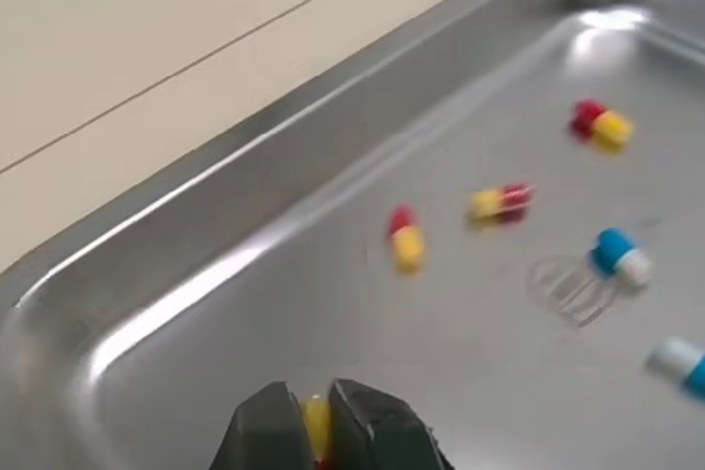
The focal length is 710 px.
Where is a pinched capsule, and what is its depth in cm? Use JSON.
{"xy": [595, 123], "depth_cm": 23.7}
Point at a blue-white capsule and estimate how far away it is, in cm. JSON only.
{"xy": [698, 371], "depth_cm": 17.9}
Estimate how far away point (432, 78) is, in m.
0.244
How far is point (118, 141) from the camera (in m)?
0.243
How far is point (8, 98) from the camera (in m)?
0.262
